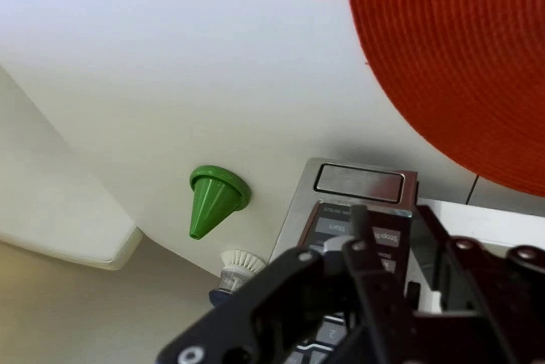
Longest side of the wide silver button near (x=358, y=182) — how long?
6.4 cm
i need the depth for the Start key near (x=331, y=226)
25.8 cm
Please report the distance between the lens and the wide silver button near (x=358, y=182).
28.1 cm
